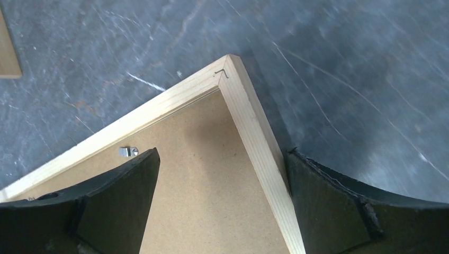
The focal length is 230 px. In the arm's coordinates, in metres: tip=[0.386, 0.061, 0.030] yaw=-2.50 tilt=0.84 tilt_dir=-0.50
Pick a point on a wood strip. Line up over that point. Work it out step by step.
Wood strip: at (10, 68)
Where the gripper would land: (229, 148)
Error right in the picture ≈ -0.272 m
Error up in the picture ≈ 0.067 m
Picture right, in the arm's axes = (cos(yaw), sin(yaw)) = (cos(-2.50), sin(-2.50)) = (-0.801, -0.598)
Picture up, in the arm's axes = (-sin(yaw), cos(yaw)) = (0.598, -0.801)
Move = error right × picture right + error up × picture up = -0.272 × (-0.801, -0.598) + 0.067 × (0.598, -0.801) = (0.258, 0.109) m
Target = tip + move = (0.386, 0.061) + (0.258, 0.109) = (0.644, 0.170) m
Length of the move = √(0.258² + 0.109²) = 0.280 m
Lined up before the move (within 0.02 m)? 0.280 ≥ 0.02, so no
